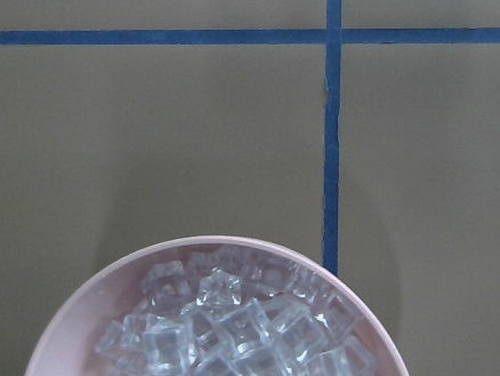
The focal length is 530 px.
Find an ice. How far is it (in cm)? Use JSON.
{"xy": [246, 325], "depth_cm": 29.1}
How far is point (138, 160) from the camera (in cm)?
36.4
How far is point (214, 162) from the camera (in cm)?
36.0
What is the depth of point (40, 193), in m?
0.369
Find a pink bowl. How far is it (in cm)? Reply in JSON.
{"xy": [63, 359], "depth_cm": 28.8}
